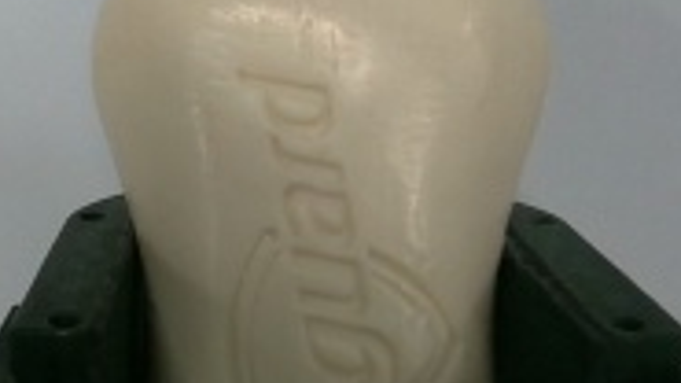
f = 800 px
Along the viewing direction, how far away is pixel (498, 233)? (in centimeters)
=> 9.2 centimeters.
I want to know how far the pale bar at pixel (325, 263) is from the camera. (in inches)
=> 3.1 inches.
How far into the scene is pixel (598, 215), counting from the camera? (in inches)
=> 5.6 inches.
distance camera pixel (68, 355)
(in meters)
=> 0.068 meters.
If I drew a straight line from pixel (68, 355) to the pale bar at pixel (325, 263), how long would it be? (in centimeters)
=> 2.6 centimeters.
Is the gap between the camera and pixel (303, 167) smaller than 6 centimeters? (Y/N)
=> N.
